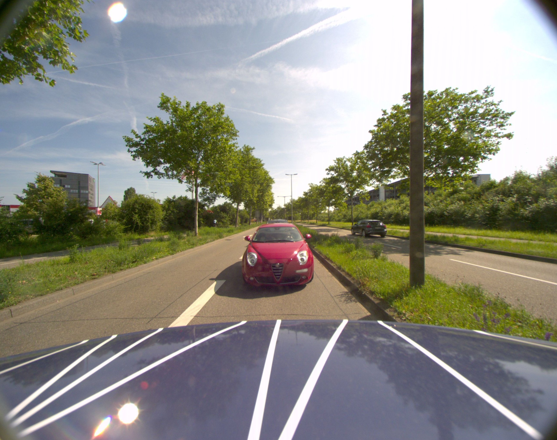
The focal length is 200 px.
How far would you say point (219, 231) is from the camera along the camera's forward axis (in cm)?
2089

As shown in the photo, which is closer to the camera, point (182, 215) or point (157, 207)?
point (157, 207)

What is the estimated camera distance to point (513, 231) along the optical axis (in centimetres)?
1783

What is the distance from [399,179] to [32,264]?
2552cm

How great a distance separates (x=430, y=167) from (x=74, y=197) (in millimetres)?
24996

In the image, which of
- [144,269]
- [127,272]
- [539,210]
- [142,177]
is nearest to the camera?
[127,272]

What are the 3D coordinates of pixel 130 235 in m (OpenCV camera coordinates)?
(-12.91, 1.38, 17.27)

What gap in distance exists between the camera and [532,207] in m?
17.1

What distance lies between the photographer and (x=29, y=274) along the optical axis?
5.69 m

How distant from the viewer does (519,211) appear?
59.5 ft

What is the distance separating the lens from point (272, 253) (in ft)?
15.3

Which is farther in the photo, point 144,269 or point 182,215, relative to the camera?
point 182,215

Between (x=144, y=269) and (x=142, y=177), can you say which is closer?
(x=144, y=269)

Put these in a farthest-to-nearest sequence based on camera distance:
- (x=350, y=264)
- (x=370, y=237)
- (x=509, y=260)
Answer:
(x=370, y=237) > (x=509, y=260) > (x=350, y=264)

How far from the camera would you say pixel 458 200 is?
92.0 feet

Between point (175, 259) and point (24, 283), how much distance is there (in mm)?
4213

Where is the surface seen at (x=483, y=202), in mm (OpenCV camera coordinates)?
(24746, -2103, 23599)

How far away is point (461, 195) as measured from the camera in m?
27.5

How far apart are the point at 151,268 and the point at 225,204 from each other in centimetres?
4649

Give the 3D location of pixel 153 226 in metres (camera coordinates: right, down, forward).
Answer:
(-13.16, 0.69, 20.88)

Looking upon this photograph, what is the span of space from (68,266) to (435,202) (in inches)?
1661

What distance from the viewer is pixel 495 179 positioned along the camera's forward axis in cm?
2804

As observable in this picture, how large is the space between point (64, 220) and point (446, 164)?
82.4 feet
